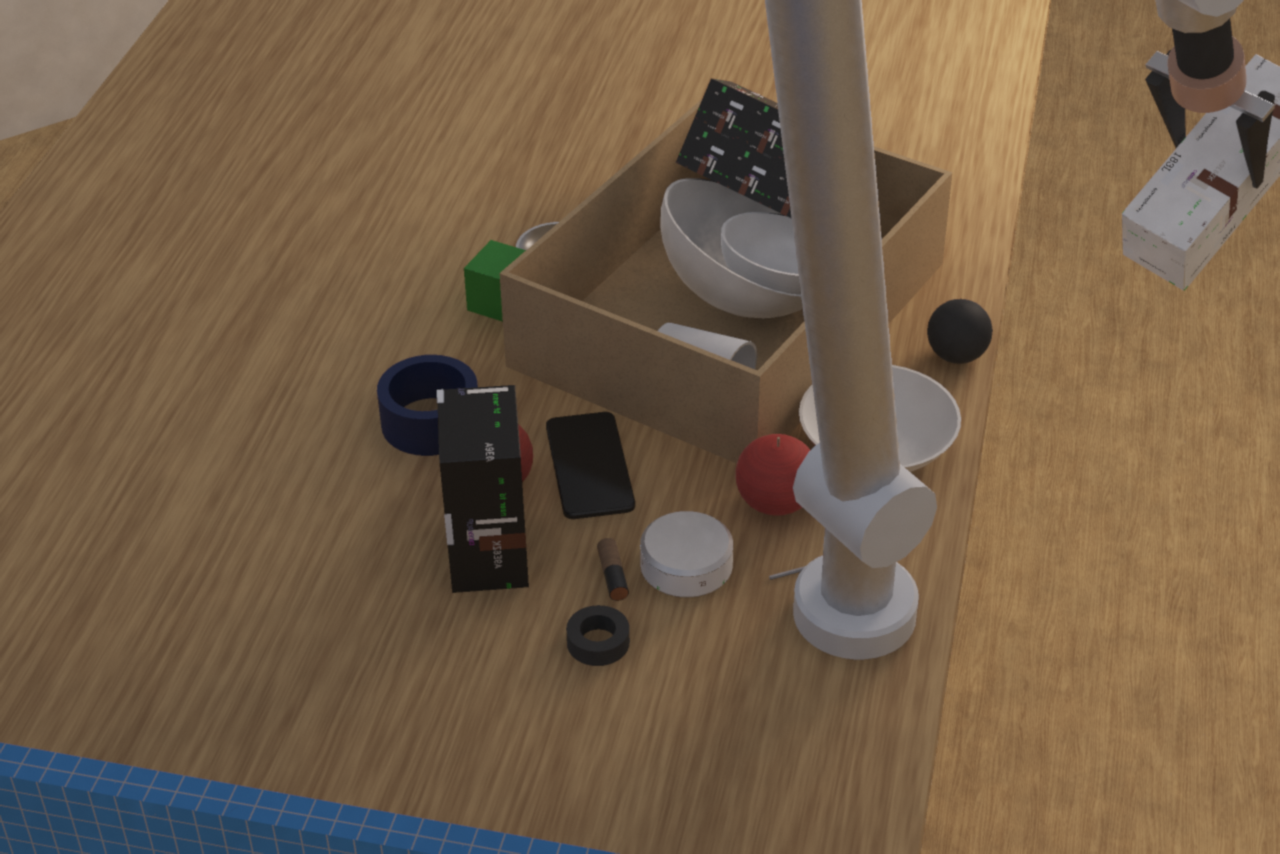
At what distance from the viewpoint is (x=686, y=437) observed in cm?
202.9

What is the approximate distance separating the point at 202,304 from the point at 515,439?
1.862ft

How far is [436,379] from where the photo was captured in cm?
207.1

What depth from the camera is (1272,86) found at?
1.786 metres

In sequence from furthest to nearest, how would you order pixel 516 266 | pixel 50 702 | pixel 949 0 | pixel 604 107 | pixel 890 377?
pixel 949 0 → pixel 604 107 → pixel 516 266 → pixel 50 702 → pixel 890 377

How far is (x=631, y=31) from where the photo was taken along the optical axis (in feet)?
8.636

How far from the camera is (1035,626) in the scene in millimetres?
3056

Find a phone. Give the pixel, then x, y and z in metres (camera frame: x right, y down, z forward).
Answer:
(590,465), at (-0.048, 0.037, 1.997)

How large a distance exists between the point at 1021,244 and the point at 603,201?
178.0 centimetres

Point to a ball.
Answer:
(959, 331)

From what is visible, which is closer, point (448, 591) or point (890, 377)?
point (890, 377)

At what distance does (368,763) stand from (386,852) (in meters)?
0.720

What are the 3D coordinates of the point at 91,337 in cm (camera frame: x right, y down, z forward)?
(-57.8, -9.4, 216.8)

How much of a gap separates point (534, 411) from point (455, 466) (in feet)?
0.990

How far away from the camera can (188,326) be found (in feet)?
7.153

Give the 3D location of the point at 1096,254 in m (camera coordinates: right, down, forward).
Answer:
(0.833, -0.315, 3.754)

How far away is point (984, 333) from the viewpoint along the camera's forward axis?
82.01 inches

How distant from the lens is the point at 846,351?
158.5cm
